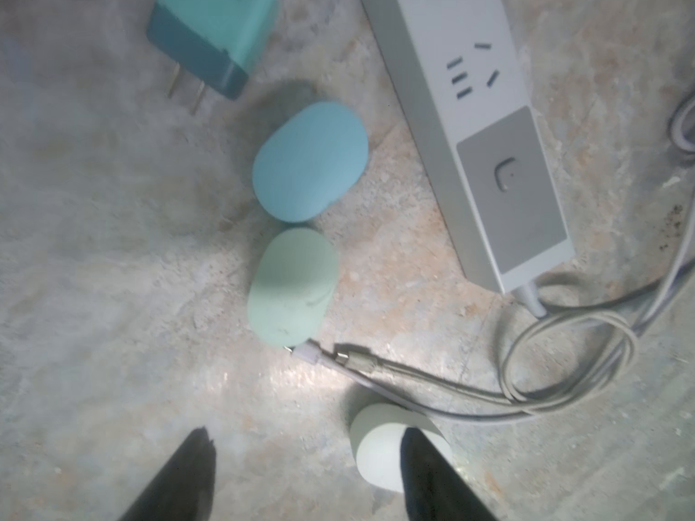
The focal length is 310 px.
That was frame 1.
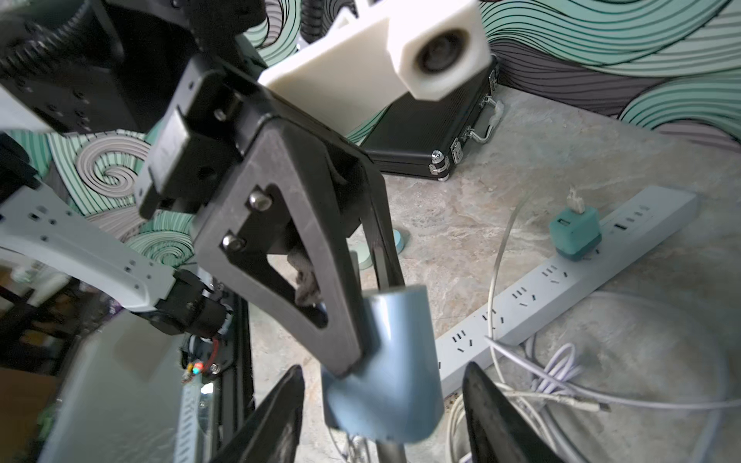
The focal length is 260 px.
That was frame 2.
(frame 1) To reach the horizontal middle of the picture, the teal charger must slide right.
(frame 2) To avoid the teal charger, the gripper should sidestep left.
